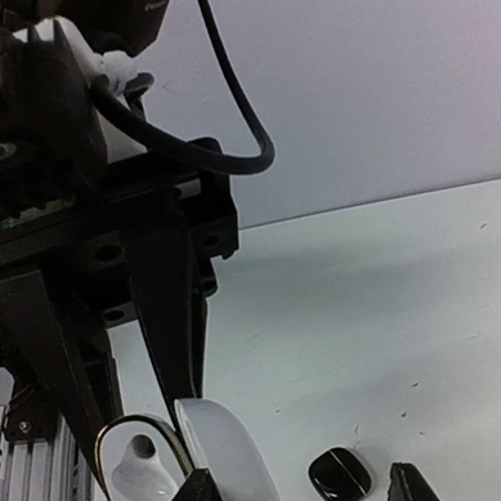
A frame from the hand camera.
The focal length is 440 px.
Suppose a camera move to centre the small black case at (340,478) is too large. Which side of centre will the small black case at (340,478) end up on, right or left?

Left.

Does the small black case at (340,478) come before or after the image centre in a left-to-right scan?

After.

